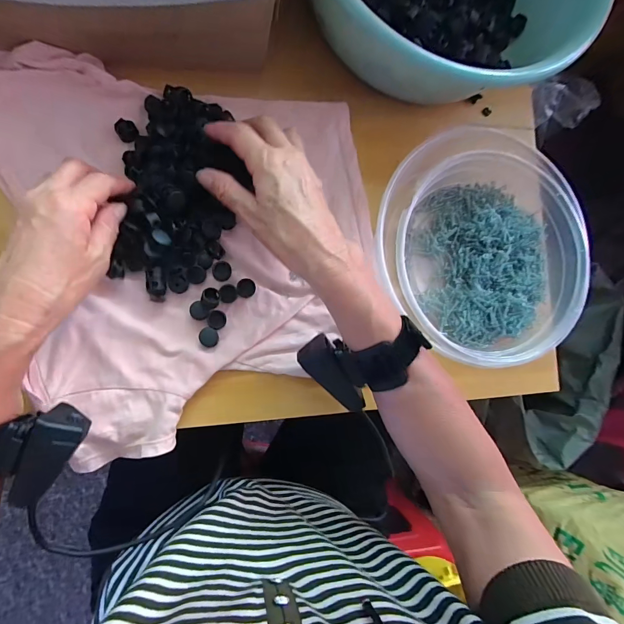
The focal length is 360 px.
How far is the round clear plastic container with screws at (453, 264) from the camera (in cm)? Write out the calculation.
Endpoints: (482, 126), (482, 367)
True span ≈ 23.8 cm
Span in pixels = 367 - 126 = 241 px
Distance = focal length * true span / span in pixels = 360 * 23.8 / 241 = 35.6 cm
